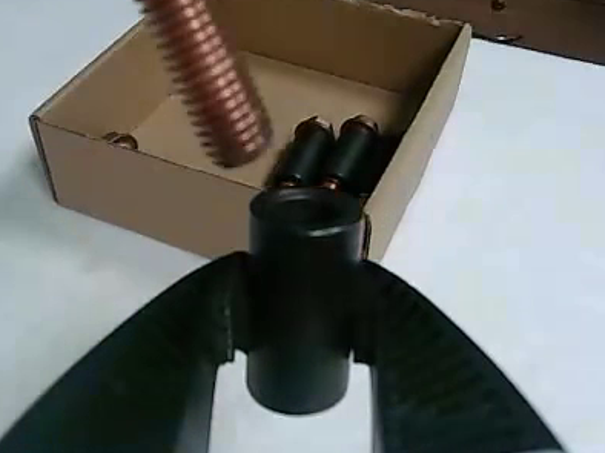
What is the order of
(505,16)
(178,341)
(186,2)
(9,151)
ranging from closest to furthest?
(186,2) < (178,341) < (9,151) < (505,16)

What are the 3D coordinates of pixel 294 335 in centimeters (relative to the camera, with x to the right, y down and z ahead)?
(-0.2, 2.0, 12.9)

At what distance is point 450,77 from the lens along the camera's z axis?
0.34 m

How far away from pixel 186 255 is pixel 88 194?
51 millimetres

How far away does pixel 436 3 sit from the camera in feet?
4.17

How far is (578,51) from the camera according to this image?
4.173ft

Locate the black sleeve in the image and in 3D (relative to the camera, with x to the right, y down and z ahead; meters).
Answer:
(306,251), at (0.001, 0.004, 0.121)

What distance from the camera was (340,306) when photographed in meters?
0.13

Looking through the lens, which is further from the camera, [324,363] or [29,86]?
[29,86]

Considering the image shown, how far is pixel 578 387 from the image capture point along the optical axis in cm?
27.2

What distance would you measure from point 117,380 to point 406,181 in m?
0.23

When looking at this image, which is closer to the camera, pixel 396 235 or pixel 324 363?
pixel 324 363

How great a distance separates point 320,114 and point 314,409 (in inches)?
10.53

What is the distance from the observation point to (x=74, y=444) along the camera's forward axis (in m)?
0.09

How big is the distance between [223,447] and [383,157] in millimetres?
168

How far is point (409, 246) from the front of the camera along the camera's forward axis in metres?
0.32

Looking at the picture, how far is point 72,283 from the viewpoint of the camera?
0.946ft

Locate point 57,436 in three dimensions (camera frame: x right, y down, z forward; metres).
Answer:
(-0.030, 0.026, 0.090)
